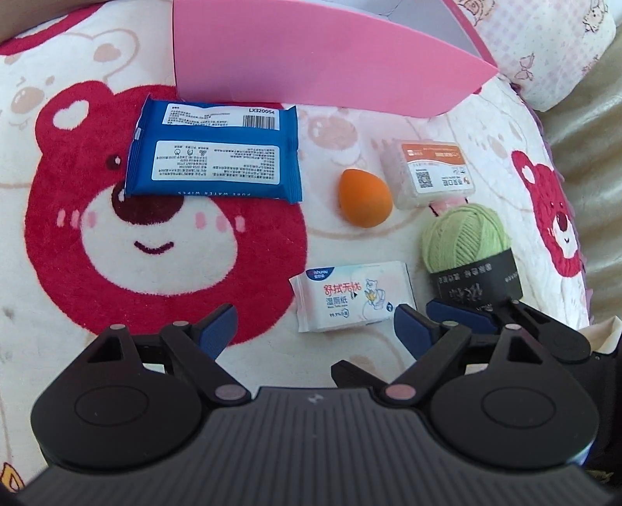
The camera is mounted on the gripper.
<question>is the white tissue pack at (352,296) thinner than 2cm across
Write 1 for yes and 0 for no.</question>
<answer>0</answer>
<question>From where this photo was taken, how far away is the pink box?</question>
<answer>19.4cm</answer>
<question>Is the blue wipes pack at (216,157) or the orange label the nearer one?</question>
<answer>The blue wipes pack</answer>
<question>Looking at this photo, what's the depth of the orange sponge egg?</question>
<answer>21.2cm</answer>
